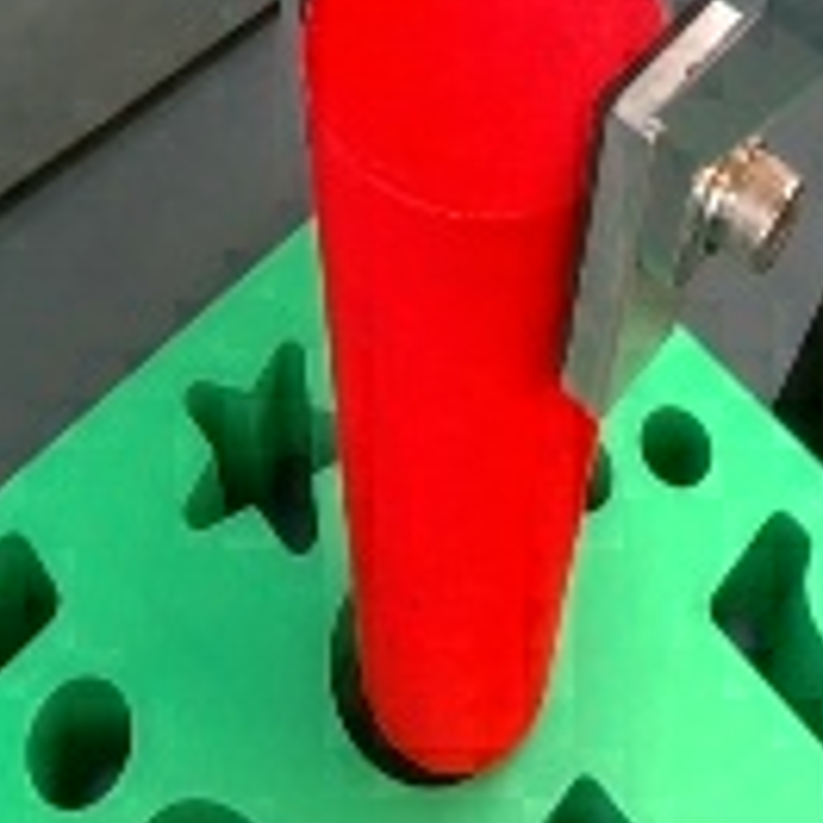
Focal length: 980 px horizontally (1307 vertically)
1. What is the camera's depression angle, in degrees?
55
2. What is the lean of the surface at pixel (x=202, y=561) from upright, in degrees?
88
